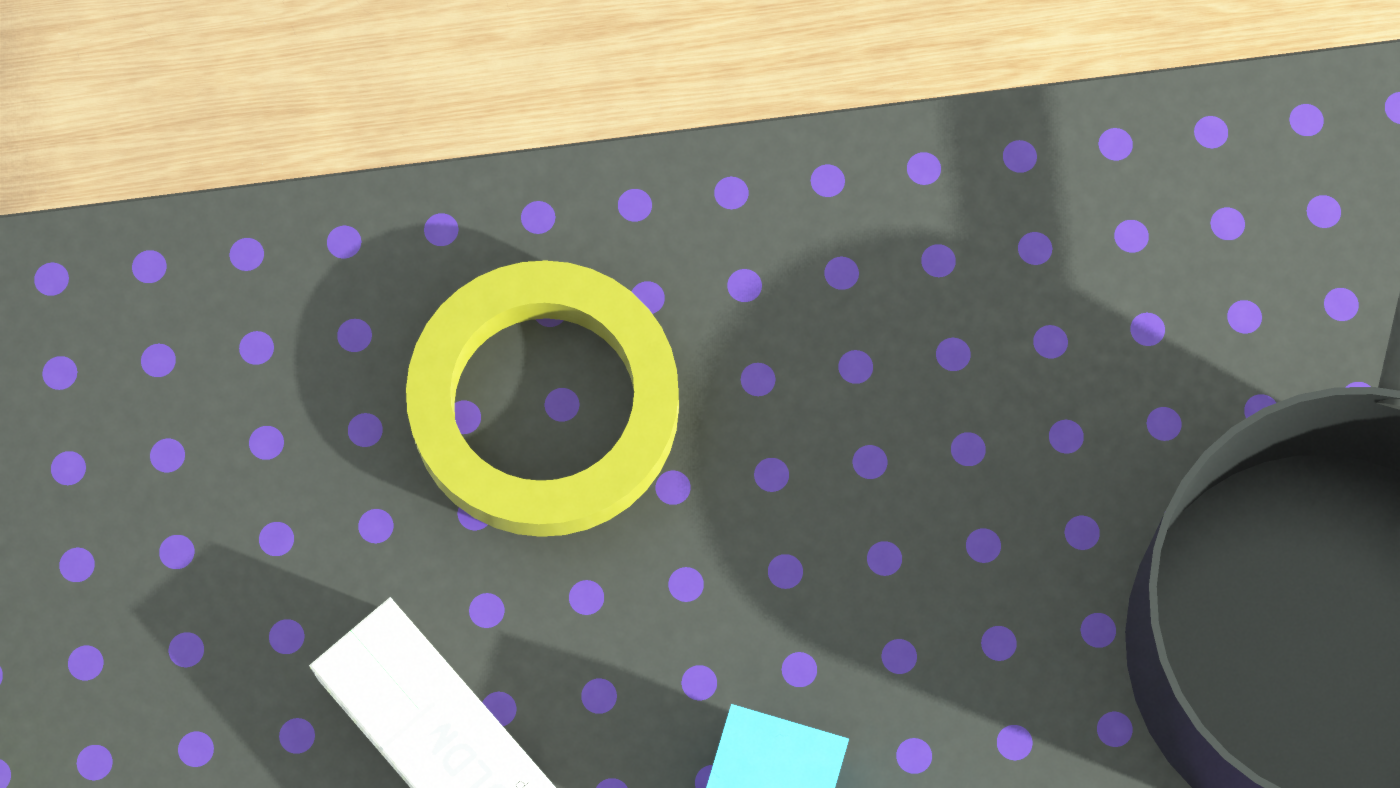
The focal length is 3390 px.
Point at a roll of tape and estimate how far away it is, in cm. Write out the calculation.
Pixel: (504, 309)
Opposite edges: (532, 261), (552, 535)
Span in the image = sqrt((552 - 532)^2 + (535 - 261)^2) = 275 px
Real span ≈ 11.6 cm
Distance from the camera = focal length * real span / span in the image = 3390 * 11.6 / 275 = 143.0 cm
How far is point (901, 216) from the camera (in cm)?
144.5
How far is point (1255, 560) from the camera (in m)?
1.403
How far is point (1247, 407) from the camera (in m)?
1.424
